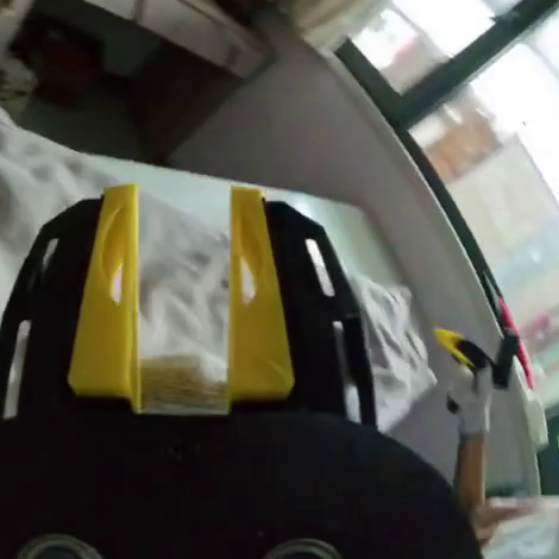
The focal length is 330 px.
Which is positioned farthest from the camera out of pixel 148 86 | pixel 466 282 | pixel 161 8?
pixel 148 86

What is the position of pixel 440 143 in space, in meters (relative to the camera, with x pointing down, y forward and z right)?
(-0.491, 1.213, 0.671)

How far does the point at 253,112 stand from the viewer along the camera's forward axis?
121.2 cm

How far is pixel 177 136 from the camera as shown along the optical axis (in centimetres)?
138.6

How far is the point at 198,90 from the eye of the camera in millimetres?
1271

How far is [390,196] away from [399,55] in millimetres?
737

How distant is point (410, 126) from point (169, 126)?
1089 mm

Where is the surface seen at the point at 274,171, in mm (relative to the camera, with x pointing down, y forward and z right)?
(-399, 1220, -13)

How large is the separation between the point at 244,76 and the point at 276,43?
0.192m

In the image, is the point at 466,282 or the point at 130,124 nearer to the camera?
the point at 466,282

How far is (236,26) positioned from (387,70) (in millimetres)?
735

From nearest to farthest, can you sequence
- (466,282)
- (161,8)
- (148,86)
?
(161,8) < (466,282) < (148,86)

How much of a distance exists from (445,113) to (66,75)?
5.154ft

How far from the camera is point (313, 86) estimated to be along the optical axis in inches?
42.42

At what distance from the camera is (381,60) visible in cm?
126.4

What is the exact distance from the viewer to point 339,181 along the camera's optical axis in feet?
3.617

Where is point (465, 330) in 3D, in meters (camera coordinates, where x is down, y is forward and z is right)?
(0.180, 0.994, 0.577)

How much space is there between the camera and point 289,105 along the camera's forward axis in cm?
113.5

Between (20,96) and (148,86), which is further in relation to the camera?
(148,86)

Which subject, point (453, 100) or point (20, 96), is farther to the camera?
point (453, 100)

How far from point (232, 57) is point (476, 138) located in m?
0.995

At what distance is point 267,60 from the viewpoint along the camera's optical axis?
1.119 m

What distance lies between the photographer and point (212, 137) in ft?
4.364
